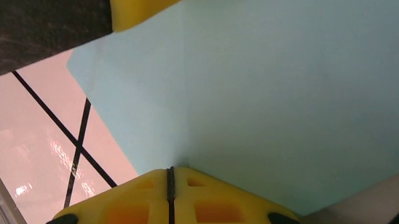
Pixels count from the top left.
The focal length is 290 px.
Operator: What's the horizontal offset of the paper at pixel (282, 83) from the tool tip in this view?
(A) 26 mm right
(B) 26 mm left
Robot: A
